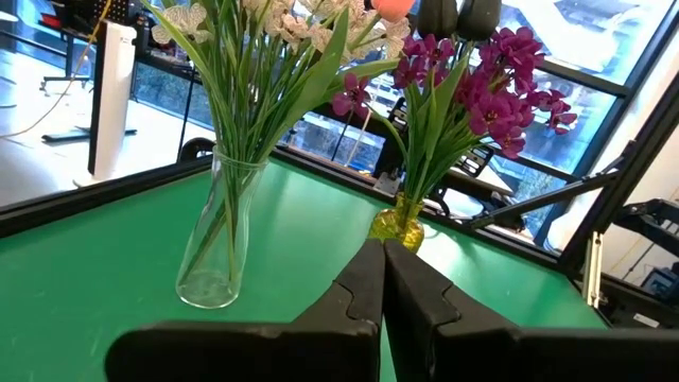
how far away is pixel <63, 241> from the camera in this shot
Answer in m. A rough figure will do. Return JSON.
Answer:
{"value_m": 0.34}
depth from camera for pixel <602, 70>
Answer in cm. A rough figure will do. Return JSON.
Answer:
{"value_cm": 298}
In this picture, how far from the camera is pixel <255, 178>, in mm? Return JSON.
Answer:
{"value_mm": 310}
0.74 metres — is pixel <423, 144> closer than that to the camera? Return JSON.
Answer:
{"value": true}
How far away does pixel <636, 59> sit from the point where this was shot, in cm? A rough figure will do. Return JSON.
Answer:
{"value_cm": 288}
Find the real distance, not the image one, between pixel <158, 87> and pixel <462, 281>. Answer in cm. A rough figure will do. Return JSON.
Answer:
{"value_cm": 385}
